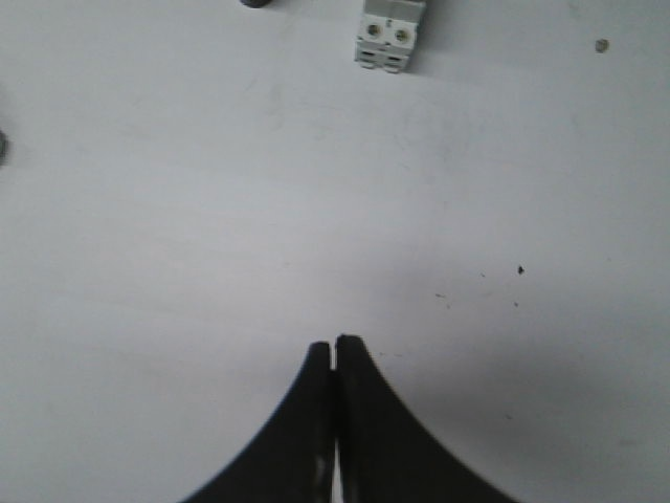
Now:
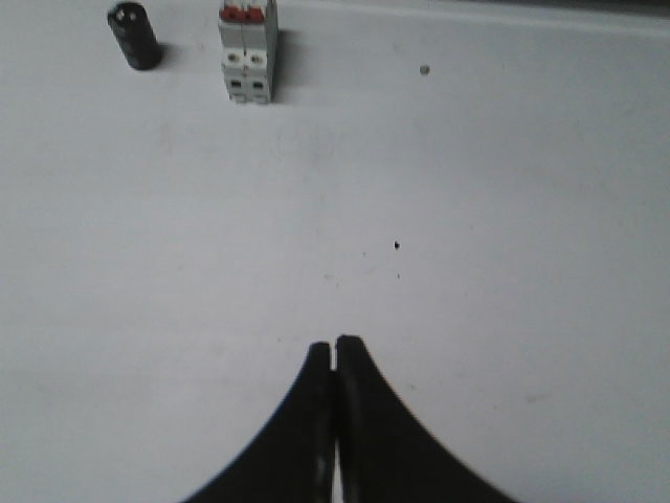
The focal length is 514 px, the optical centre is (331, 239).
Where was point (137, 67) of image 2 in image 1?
[249, 4]
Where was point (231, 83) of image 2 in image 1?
[363, 52]
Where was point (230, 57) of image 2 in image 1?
[371, 30]
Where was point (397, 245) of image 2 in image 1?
[521, 270]
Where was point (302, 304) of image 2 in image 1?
[411, 322]
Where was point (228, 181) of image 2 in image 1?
[346, 171]
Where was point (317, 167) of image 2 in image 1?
[446, 164]
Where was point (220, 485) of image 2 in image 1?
on the gripper
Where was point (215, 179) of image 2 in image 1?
[332, 166]
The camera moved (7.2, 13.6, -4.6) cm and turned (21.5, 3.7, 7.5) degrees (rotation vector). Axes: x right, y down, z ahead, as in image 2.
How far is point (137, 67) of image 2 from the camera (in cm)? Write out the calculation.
In image 1: (249, 4)
Lens distortion: small
With the camera's turn undone = (249, 4) rotated by (-21.5, -3.7, -7.5) degrees = (207, 223)
Disparity in y = 223 − 67 = 156 px
Pixels from centre = 223 − 239 = -16 px
Depth = (focal length × move down − pixels from centre × move ahead) / disparity = (514 × 13.6 − (-16) × (-4.6)) / 156 = (6990.4 − 73.6) / 156 = 6916.8 / 156 = 44.3 cm
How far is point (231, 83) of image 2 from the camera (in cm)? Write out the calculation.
In image 1: (363, 52)
Lens distortion: small
With the camera's turn undone = (363, 52) rotated by (-21.5, -3.7, -7.5) degrees = (318, 252)
Disparity in y = 252 − 83 = 169 px
Pixels from centre = 252 − 239 = 13 px
Depth = (focal length × move down − pixels from centre × move ahead) / disparity = (514 × 13.6 − 13 × (-4.6)) / 169 = (6990.4 − (-59.8)) / 169 = 7050.2 / 169 = 41.7 cm
